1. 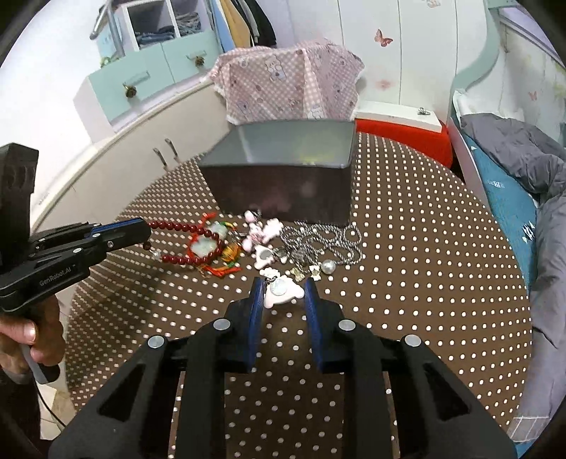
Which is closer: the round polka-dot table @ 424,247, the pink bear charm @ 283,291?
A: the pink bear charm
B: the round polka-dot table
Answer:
A
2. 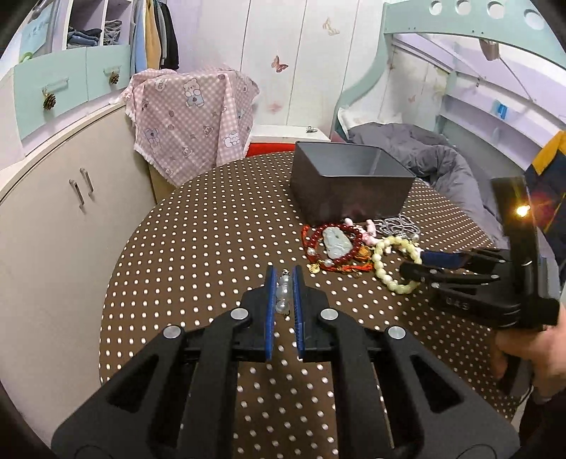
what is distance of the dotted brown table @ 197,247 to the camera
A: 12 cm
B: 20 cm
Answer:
B
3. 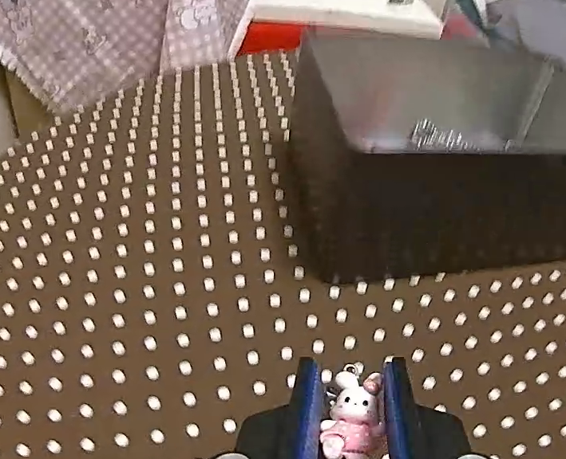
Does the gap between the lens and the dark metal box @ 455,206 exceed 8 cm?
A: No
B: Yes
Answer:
B
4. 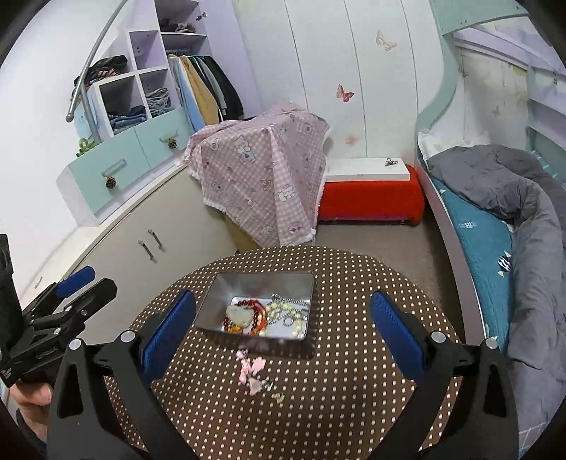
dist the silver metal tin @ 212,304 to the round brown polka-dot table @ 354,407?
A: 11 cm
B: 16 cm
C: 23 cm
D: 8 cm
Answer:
C
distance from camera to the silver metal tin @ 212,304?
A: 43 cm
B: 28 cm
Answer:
B
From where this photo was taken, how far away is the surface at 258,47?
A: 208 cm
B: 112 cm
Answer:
B
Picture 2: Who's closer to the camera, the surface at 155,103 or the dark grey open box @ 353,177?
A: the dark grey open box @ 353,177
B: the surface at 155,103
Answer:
A
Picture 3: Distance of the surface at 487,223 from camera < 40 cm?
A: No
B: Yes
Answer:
B
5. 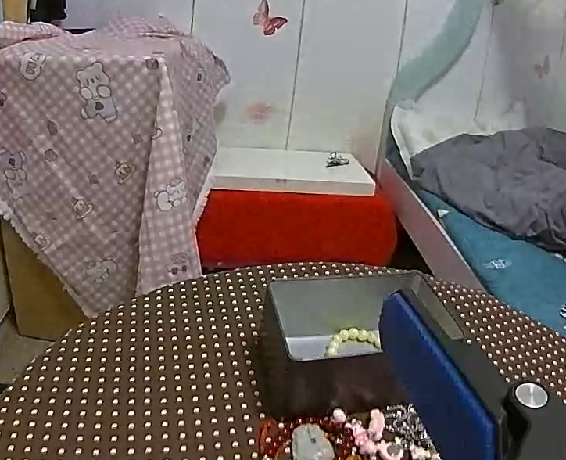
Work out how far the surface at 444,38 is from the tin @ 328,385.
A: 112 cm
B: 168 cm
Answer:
B
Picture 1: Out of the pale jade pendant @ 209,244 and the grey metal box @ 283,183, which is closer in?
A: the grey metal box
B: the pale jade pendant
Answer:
A
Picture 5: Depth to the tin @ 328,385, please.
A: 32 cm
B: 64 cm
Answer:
A
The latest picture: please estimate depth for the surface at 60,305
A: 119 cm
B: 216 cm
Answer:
A
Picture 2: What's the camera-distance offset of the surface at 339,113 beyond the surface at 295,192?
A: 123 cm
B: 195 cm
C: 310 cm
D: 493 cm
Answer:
A
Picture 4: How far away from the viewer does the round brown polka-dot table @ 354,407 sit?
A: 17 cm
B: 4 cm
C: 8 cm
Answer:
A
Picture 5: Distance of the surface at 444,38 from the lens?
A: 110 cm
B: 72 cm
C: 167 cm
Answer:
C
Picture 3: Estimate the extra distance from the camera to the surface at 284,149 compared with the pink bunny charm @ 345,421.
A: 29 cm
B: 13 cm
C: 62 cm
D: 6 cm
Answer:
B
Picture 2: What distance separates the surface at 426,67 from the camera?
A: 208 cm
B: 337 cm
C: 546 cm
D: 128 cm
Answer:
D
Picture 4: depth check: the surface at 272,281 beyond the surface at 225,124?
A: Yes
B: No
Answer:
B
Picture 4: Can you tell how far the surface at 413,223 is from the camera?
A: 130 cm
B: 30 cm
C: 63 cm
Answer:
A
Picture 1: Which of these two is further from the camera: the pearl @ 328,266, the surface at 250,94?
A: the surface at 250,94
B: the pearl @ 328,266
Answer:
A
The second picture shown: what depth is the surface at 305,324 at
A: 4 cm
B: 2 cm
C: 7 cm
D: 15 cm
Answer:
C
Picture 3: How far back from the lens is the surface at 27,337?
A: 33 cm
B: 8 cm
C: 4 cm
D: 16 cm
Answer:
D
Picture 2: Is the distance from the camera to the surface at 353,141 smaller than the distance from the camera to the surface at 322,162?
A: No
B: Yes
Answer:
A
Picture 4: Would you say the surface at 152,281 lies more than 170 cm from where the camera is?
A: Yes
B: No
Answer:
B
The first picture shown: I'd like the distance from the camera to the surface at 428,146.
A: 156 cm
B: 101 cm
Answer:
B
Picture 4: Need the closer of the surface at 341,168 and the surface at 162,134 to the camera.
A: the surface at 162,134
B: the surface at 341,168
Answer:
A
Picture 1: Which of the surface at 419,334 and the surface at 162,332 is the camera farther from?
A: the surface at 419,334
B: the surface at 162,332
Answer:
B
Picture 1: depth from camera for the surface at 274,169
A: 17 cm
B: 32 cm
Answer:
A
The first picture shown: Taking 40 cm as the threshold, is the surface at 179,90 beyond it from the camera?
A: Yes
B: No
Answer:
A
